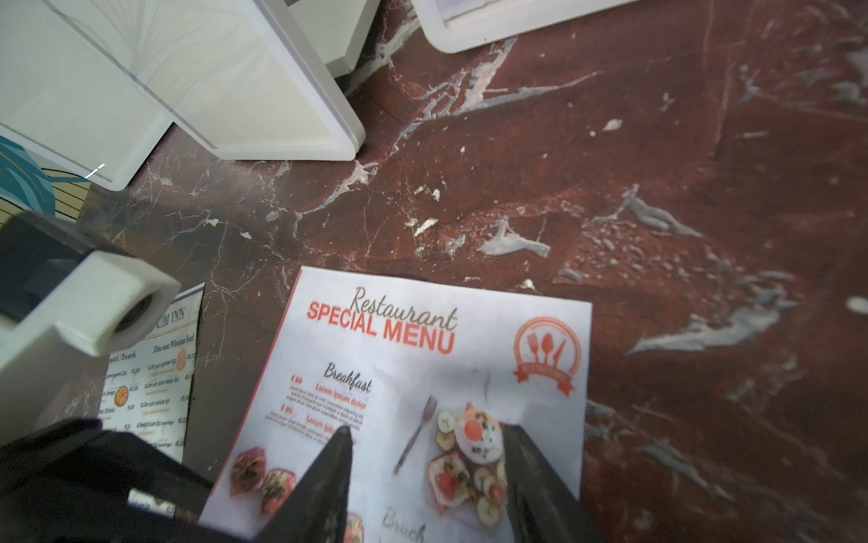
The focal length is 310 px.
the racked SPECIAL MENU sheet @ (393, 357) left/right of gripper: Left.
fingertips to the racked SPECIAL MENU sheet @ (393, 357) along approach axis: 3.7 centimetres.
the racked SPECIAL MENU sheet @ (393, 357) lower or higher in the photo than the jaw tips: Higher.
